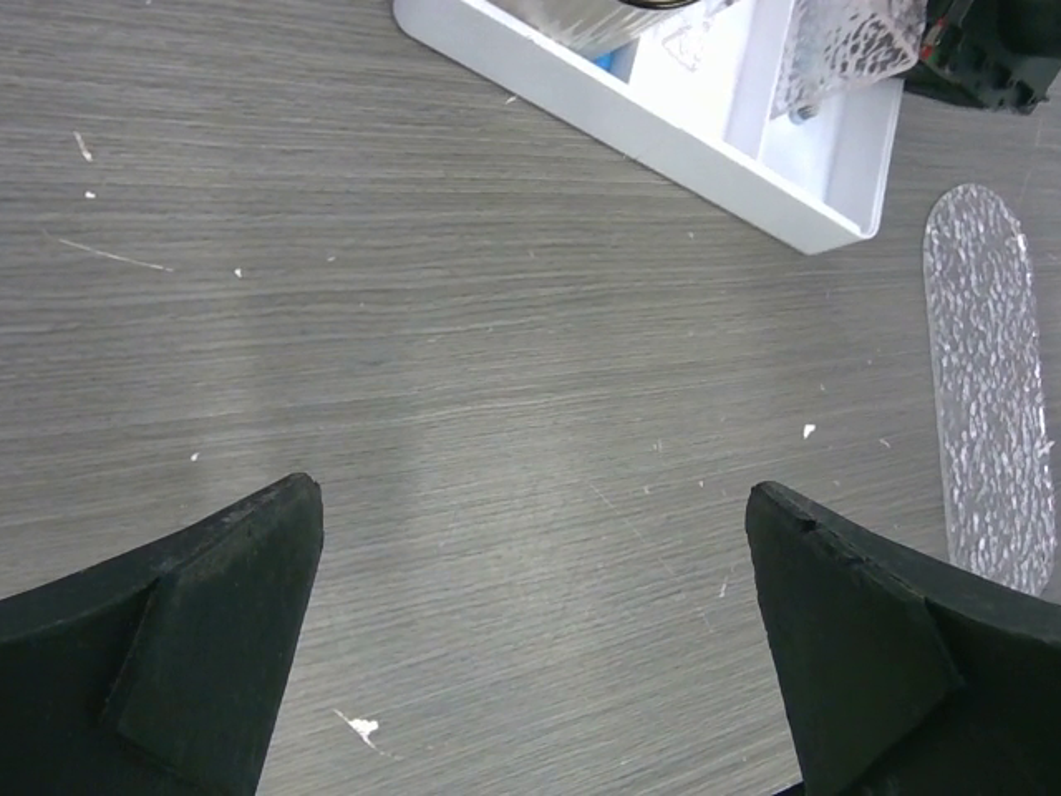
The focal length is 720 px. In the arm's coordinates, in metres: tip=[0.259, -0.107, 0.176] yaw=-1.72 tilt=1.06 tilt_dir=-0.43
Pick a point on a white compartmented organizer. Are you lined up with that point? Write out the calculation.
White compartmented organizer: at (692, 140)
Where the gripper would land if it went straight down: (358, 489)
Gap right in the picture ≈ 0.145 m
Gap up in the picture ≈ 0.166 m
Picture right, in the arm's axes = (cos(yaw), sin(yaw)) = (cos(-1.72), sin(-1.72)) = (-0.149, -0.989)
Picture up, in the arm's axes = (-sin(yaw), cos(yaw)) = (0.989, -0.149)
Move = gap right * picture right + gap up * picture up = 0.145 * (-0.149, -0.989) + 0.166 * (0.989, -0.149) = (0.143, -0.168) m
New position = tip + move = (0.259, -0.107) + (0.143, -0.168) = (0.402, -0.275) m
Distance to move = sqrt(0.143^2 + (-0.168)^2) = 0.221 m
Lined up (within 0.02 m)? 0.221 >= 0.02, so no
